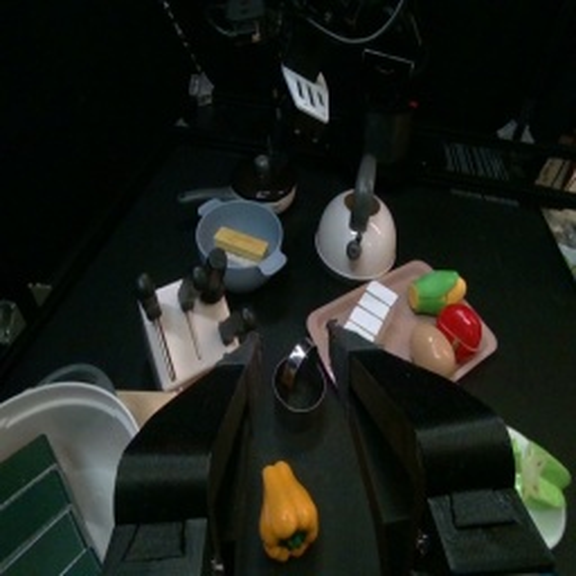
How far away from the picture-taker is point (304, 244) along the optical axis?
1.888ft

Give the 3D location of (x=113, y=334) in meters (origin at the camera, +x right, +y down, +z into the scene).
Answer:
(-0.225, 0.042, 0.451)

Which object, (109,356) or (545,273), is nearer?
(109,356)

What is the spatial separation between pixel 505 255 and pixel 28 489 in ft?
2.171

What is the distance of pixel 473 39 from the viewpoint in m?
0.785

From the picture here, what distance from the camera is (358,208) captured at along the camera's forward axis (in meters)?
0.512

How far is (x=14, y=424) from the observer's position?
0.204 metres

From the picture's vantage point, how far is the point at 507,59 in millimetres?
791

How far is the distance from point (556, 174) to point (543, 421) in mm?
551

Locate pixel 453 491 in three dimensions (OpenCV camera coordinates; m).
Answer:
(0.034, 0.031, 0.071)

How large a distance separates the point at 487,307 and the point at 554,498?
24.2 centimetres

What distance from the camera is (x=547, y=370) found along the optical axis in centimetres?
46.2

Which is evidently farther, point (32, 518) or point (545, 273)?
point (545, 273)

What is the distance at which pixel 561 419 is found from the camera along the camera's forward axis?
0.421 m

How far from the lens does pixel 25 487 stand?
18.8cm

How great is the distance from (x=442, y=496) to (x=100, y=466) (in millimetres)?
239

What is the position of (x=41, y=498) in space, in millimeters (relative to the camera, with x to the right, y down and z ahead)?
(-132, 83, 186)

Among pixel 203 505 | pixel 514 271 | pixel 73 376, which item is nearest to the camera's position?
pixel 203 505

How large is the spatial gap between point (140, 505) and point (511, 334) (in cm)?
54.9

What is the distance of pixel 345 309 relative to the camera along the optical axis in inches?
19.43

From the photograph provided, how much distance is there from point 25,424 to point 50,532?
0.188ft

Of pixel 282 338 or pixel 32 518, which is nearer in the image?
pixel 32 518

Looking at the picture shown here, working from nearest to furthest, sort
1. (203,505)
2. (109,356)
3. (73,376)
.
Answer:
1. (203,505)
2. (73,376)
3. (109,356)
